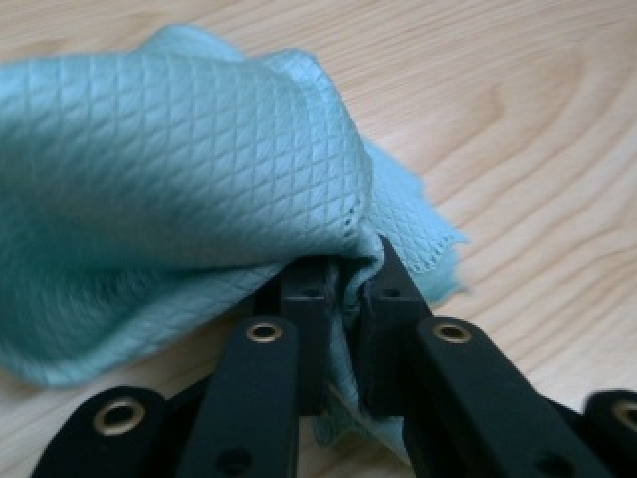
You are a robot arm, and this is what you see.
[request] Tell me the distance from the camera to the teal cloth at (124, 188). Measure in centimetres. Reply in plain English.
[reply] That's 6.2 cm.
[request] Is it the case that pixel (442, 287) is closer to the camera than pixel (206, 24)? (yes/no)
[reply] yes
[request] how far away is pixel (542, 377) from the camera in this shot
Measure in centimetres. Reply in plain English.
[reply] I'd say 11.8 cm.
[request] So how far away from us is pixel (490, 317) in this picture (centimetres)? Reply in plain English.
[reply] I'd say 12.4 cm.
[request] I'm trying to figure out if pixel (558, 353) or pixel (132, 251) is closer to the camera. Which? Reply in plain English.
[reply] I'd say pixel (132, 251).
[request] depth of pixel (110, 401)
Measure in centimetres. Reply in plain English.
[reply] It's 5.8 cm away.
